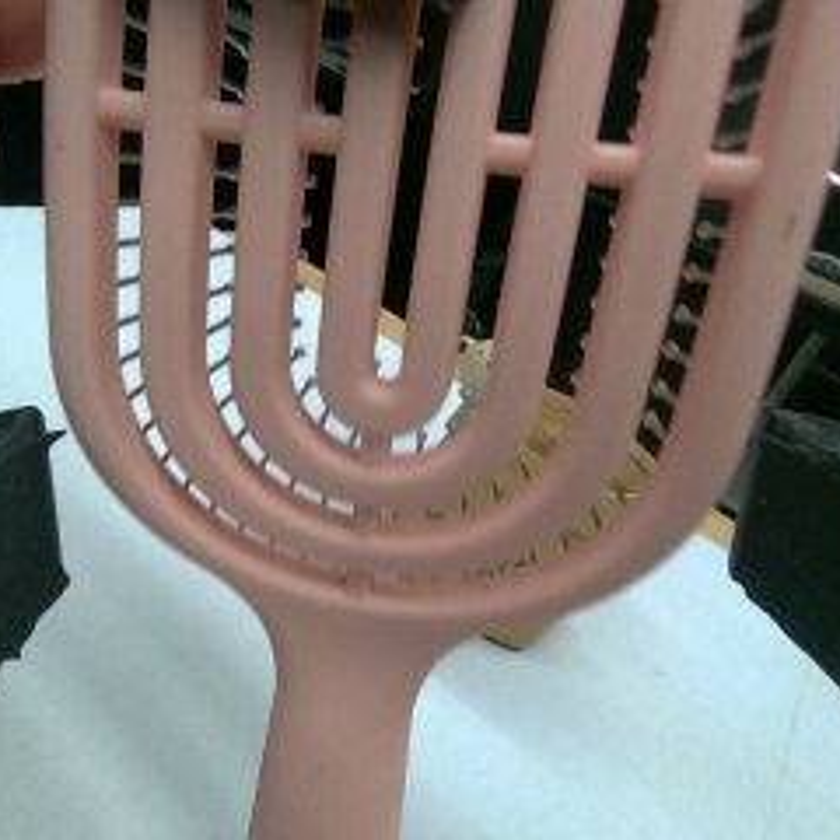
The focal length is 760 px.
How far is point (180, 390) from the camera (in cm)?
8.2
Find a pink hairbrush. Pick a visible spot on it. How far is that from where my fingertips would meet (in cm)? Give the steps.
Where the fingertips would meet: at (390, 478), depth ≈ 11.2 cm
Pink hairbrush: at (285, 467), depth ≈ 8.4 cm
Forward = object depth − fingertip depth = 8.4 − 11.2 = -2.8 cm
Right of the fingertips ≈ -1.4 cm
Down from the fingertips ≈ -0.3 cm
Distance = √(forward² + right² + down²) = √((-2.8)² + (-1.4)² + (-0.3)²) = 3.1 cm
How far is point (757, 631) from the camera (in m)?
0.36
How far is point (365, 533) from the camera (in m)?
0.09
